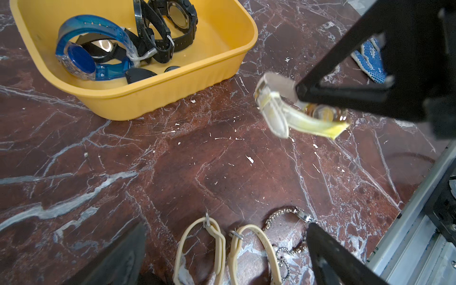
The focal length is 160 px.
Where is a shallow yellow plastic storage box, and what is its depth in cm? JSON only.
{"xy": [209, 61], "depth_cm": 17.9}
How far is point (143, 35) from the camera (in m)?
0.204
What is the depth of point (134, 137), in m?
0.193
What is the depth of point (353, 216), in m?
0.227
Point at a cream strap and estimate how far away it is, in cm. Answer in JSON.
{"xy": [236, 241], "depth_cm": 16.4}
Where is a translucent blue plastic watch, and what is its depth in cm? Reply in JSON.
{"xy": [72, 54], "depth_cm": 17.6}
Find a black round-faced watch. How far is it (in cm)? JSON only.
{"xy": [179, 11], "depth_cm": 23.8}
